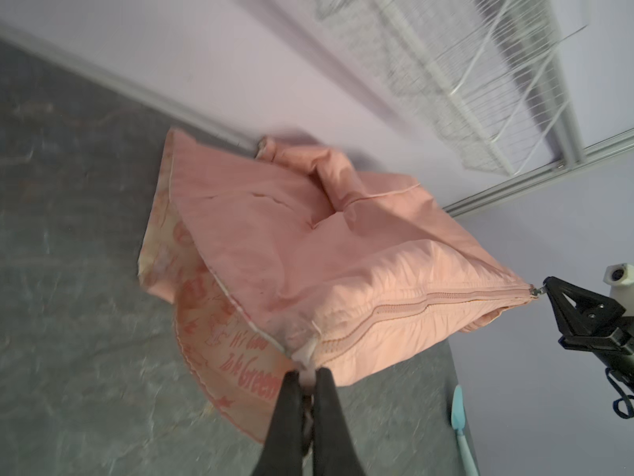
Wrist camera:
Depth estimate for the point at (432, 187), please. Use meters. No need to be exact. Depth: 0.75 m.
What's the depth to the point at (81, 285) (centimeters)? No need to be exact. About 26 cm from the camera.
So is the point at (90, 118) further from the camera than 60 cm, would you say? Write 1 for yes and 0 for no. 0
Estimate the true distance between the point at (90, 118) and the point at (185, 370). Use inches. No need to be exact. They're about 12 in apart.
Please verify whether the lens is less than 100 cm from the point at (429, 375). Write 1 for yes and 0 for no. 1
